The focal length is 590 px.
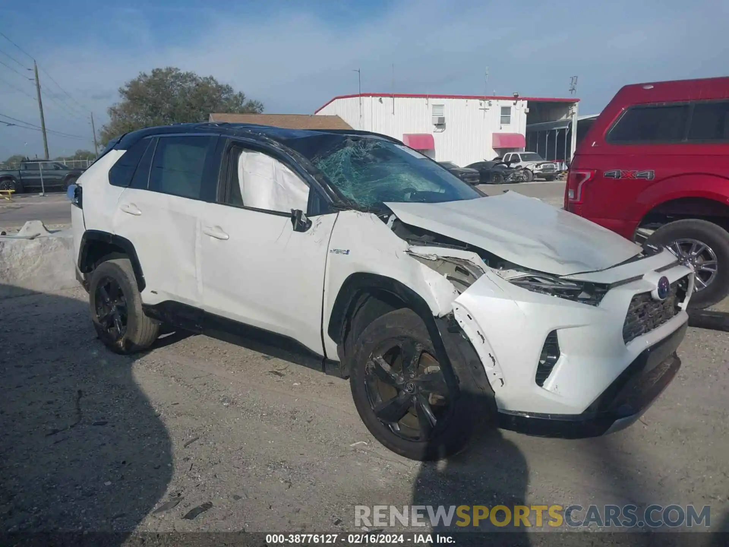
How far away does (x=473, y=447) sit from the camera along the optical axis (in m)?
3.43

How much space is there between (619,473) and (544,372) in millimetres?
870

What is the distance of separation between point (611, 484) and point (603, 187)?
140 inches

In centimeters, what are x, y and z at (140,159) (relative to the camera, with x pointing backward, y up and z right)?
(-476, 93, -182)

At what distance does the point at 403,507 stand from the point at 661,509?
1246 mm

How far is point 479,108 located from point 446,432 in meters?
42.0

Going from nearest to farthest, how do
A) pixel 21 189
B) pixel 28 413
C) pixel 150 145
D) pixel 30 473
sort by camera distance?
pixel 30 473
pixel 28 413
pixel 150 145
pixel 21 189

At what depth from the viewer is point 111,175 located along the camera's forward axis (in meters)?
4.92

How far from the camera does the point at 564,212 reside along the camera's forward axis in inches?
162

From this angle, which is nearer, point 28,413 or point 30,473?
point 30,473

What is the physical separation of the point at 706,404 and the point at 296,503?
2.76m

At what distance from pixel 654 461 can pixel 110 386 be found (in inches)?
145

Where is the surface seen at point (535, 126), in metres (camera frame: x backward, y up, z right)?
(-46.50, 11.69, 13.59)

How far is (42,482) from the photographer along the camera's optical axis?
3129 mm

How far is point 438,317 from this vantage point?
2898 mm

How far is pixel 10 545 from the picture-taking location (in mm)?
2625

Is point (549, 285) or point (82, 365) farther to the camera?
point (82, 365)

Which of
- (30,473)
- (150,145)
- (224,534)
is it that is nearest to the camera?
(224,534)

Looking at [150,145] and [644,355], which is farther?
[150,145]

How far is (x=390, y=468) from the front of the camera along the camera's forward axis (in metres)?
3.20

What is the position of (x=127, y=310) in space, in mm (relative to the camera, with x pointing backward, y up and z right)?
(-4770, -298, -1935)

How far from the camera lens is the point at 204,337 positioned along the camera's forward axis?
546cm

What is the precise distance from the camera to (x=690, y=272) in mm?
3568
